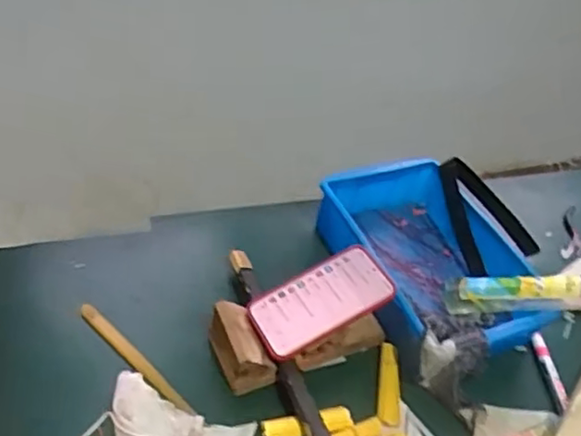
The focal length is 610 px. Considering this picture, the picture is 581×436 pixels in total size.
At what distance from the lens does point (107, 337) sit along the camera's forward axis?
27.82 inches

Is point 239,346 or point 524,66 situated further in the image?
point 524,66

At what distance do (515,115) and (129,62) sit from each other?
3.464ft

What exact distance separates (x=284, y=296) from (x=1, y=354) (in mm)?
333

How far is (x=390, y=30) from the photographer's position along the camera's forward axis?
144.0cm

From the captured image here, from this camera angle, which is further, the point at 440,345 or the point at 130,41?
the point at 130,41

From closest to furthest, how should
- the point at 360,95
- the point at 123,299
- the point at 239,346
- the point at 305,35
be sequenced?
the point at 239,346 < the point at 123,299 < the point at 305,35 < the point at 360,95

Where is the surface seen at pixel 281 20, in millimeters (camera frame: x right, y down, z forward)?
(-22, -462, 1400)

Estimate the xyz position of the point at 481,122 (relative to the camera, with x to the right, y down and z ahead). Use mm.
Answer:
(526, -268, 1722)

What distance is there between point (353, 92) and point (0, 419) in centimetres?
120.8

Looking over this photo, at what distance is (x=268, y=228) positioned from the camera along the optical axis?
0.921 metres

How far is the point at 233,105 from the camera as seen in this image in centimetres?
173.1

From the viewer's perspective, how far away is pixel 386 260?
870 millimetres

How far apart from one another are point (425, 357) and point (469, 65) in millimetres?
1053

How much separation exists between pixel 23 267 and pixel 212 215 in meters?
0.265

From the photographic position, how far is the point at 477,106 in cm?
167.5

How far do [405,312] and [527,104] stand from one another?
1.136 m

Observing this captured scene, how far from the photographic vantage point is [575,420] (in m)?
0.709

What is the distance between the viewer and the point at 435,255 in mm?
897

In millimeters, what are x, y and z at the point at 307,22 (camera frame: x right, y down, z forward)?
(39, -460, 1411)

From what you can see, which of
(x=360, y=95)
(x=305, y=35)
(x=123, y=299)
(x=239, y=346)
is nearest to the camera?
(x=239, y=346)

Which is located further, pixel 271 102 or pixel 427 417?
pixel 271 102

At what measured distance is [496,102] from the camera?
166.0cm
